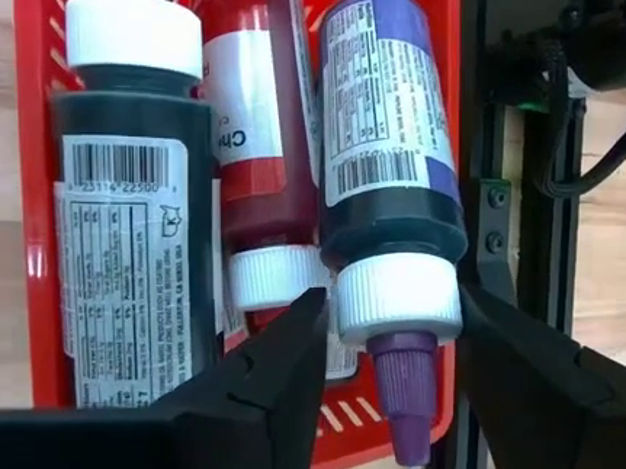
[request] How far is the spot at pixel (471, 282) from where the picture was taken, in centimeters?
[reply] The spot at pixel (471, 282) sits 19.8 cm from the camera.
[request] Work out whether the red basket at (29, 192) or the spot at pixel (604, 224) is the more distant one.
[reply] Out of the red basket at (29, 192) and the spot at pixel (604, 224), the one further from the camera is the spot at pixel (604, 224).
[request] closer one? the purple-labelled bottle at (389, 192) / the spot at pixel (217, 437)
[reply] Between the purple-labelled bottle at (389, 192) and the spot at pixel (217, 437), the one that comes first in depth is the spot at pixel (217, 437).
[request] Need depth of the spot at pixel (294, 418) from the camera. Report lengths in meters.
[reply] The spot at pixel (294, 418) sits 0.073 m from the camera.
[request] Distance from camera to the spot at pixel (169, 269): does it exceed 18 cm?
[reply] no
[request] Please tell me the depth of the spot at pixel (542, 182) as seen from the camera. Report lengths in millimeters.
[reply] The spot at pixel (542, 182) appears at a camera distance of 207 mm.
